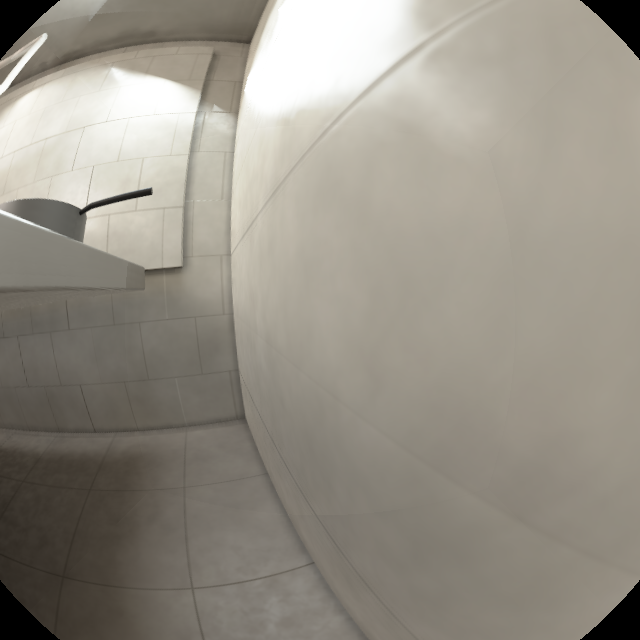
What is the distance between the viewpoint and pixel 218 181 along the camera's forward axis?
1.090 metres

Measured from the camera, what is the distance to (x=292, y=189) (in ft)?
1.072

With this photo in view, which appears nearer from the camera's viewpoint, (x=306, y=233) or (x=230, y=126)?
(x=306, y=233)

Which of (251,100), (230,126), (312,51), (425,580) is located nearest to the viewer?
(425,580)

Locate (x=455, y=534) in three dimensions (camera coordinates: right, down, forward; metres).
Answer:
(0.095, 0.150, 0.109)

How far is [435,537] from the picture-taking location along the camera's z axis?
0.125 m

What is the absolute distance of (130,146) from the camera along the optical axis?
0.796 meters

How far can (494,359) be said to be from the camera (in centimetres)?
10.1

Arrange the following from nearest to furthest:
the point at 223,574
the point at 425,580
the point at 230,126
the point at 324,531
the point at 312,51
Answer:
the point at 425,580, the point at 312,51, the point at 324,531, the point at 223,574, the point at 230,126

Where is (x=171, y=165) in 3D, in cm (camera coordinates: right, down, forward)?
(-74.8, -77.8, 92.5)

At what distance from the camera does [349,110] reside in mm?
178

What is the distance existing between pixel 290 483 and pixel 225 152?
1.498 m

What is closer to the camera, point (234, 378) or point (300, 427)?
point (300, 427)

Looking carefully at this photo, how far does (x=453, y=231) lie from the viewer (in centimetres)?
11.6

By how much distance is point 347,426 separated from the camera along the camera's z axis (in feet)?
0.795

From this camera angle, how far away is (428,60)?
0.291 feet

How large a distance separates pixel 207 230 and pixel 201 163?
1.286 ft

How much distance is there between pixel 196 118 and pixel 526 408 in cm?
167.6

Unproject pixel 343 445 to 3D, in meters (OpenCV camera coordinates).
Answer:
(0.026, 0.141, 0.254)

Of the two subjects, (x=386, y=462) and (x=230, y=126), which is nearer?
(x=386, y=462)

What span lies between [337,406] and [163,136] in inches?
58.31

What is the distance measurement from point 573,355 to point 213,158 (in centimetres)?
148.9

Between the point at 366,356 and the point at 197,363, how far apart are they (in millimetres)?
1185
